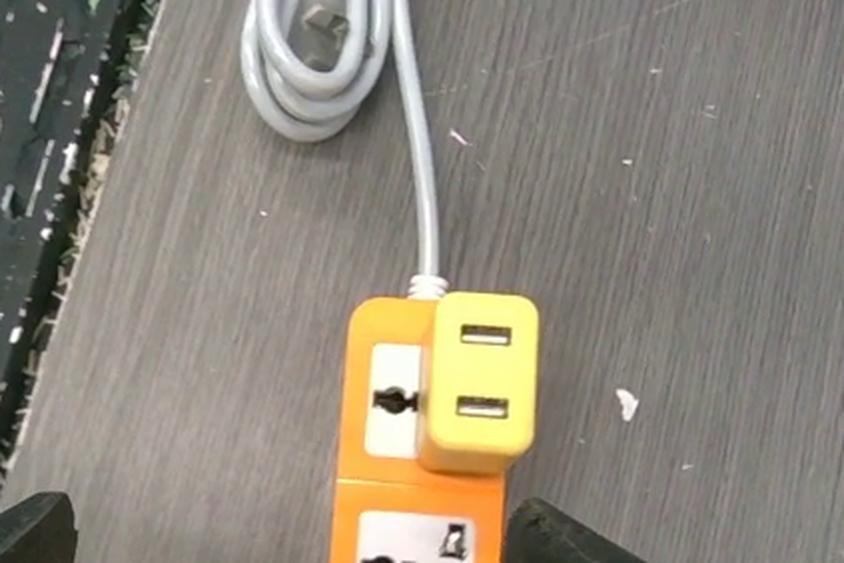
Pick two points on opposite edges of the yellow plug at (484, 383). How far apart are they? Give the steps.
Physical size ≈ 2.7 cm
Edge pixels: (424, 380), (535, 387)
Size in the image = √((535 - 424)² + (387 - 380)²) = 111 px
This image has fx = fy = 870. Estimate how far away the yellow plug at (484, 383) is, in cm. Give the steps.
Depth = focal length × physical size / size in the image = 870 × 2.7 / 111 = 21.2 cm
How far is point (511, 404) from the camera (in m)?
0.207
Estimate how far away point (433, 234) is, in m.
0.278
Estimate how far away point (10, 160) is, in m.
0.303
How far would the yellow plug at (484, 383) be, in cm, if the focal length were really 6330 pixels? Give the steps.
Depth = focal length × physical size / size in the image = 6330 × 2.7 / 111 = 154.0 cm
